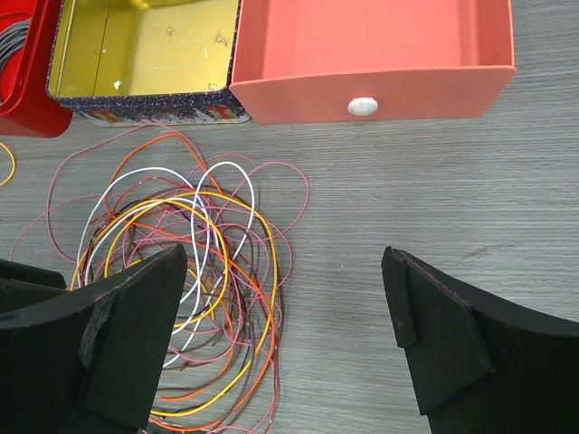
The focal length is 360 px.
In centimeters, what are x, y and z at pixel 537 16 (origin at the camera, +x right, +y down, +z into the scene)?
(19.3, -15.7, 27.5)

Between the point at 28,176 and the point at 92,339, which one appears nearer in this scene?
the point at 92,339

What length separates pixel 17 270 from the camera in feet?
0.810

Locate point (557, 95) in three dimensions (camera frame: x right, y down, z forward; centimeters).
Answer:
(19.9, -9.1, 26.2)

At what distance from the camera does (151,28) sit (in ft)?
1.141

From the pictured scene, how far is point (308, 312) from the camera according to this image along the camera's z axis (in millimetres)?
273

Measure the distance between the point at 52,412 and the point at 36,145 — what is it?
373 millimetres

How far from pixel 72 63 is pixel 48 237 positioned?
163 mm

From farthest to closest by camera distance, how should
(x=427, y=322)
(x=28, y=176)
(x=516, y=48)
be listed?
1. (x=28, y=176)
2. (x=516, y=48)
3. (x=427, y=322)

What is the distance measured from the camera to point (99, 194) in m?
0.330

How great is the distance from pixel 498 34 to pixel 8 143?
0.456 metres

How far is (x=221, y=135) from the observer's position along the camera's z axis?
0.315m

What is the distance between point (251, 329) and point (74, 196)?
21.6 centimetres

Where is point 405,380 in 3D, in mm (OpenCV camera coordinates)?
(82, 117, 251)

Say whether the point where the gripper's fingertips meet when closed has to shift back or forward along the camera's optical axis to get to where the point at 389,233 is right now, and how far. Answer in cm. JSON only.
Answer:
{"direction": "forward", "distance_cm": 12.1}

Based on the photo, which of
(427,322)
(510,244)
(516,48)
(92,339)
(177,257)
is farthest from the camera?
(516,48)

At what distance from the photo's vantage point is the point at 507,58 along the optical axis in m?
0.220

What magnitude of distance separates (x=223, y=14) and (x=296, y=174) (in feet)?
0.571

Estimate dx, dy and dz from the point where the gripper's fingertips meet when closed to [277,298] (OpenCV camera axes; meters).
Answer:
(-0.008, 0.047, 0.130)

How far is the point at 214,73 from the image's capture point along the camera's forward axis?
1.054ft

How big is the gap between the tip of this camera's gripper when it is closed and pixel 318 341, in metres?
0.143

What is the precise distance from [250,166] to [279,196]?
3.8cm

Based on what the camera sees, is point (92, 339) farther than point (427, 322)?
No

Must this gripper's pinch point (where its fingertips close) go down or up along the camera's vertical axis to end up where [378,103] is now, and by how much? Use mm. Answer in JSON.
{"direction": "up", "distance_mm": 101}

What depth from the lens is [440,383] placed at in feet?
0.324

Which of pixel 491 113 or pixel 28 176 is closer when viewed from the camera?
pixel 491 113

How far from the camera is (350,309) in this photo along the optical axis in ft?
0.876
